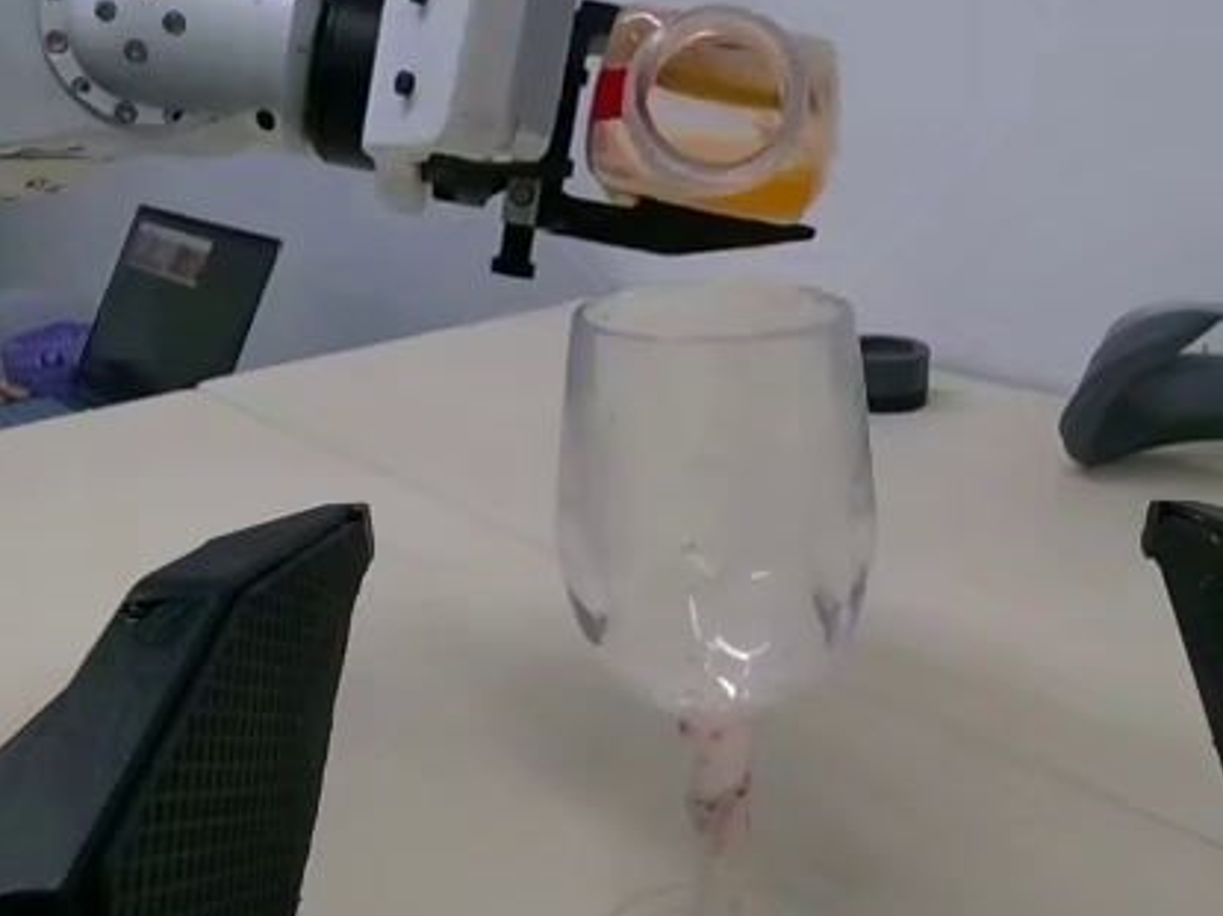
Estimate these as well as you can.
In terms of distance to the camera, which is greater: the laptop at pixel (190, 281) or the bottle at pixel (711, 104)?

laptop

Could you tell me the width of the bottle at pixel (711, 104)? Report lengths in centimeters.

5.6

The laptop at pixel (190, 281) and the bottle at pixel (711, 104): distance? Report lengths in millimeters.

829

